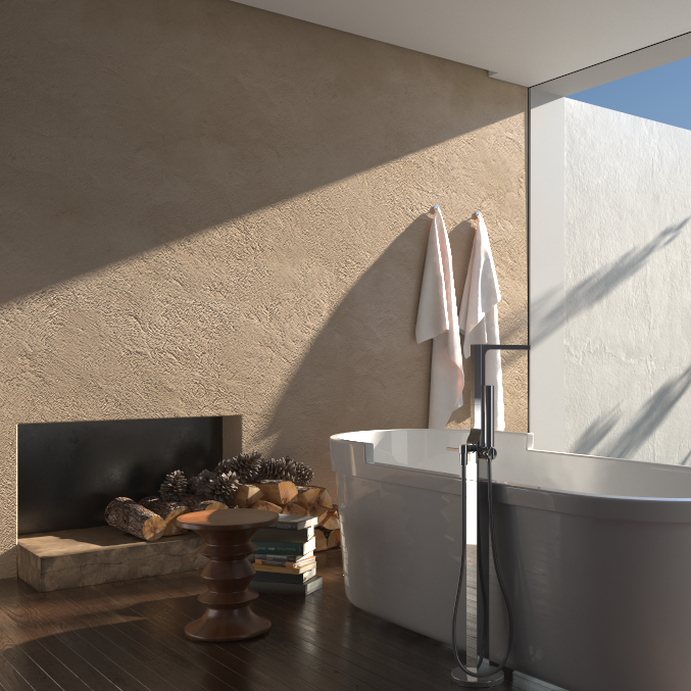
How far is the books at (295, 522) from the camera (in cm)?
409.0
